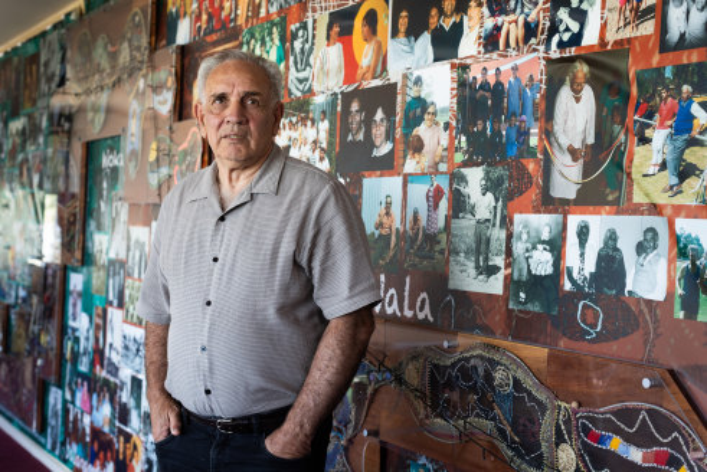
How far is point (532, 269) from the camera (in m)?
1.50
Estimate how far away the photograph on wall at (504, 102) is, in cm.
157.6
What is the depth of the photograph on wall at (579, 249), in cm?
140.7
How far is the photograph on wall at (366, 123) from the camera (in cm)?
193.1
